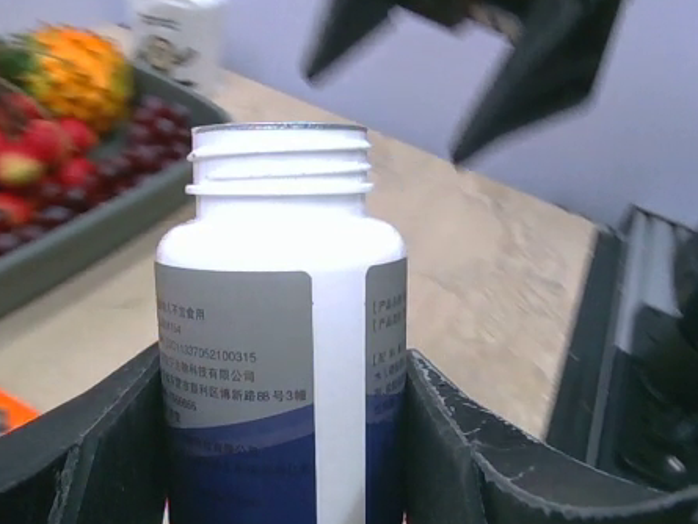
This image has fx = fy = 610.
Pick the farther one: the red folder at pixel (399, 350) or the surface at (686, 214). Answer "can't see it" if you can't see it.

can't see it

